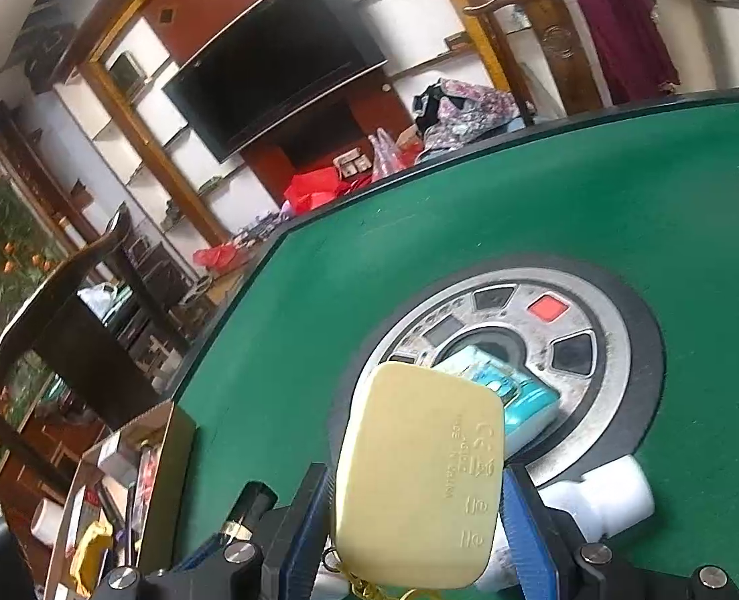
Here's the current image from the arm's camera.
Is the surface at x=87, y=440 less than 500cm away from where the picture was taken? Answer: yes
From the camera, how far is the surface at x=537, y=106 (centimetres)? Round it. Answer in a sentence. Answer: From the lens, the surface at x=537, y=106 is about 185cm away.
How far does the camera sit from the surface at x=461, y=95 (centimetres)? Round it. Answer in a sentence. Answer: From the lens, the surface at x=461, y=95 is about 162cm away.
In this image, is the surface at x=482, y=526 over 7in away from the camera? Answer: no
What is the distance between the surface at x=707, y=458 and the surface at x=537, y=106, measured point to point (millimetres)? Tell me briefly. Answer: Straight-line distance, the surface at x=707, y=458 to the surface at x=537, y=106: 2151mm.
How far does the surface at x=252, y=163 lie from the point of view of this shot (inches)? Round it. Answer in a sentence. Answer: From the lens, the surface at x=252, y=163 is about 101in away.
